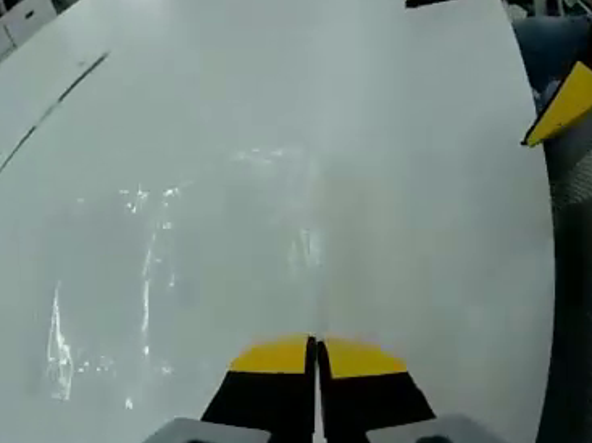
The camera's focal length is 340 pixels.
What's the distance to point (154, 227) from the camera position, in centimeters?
Depth: 24.2 cm.
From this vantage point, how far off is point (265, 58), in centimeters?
Looks like 34.5 cm.
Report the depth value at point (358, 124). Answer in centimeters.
26.7 cm, roughly.
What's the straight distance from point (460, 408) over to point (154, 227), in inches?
Roughly 9.2 in.
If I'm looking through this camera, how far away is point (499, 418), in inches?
I'd say 5.5 in.
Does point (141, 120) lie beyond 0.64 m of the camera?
no
